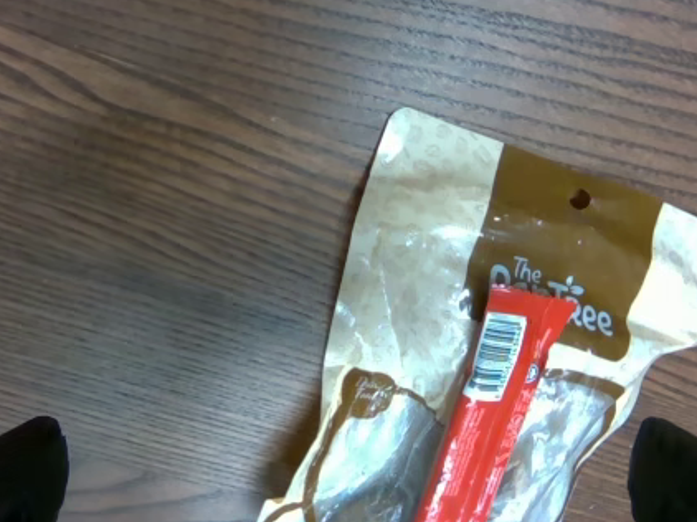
Question: After exchanging the two side halves of this picture, would the right half contain the brown-and-white snack pouch at pixel x=479, y=215?
Answer: no

Question: If the red stick-shaped packet at pixel x=527, y=316 were slid sideways to the farther side edge of the photo, which edge would it reach, right or left?
Answer: left

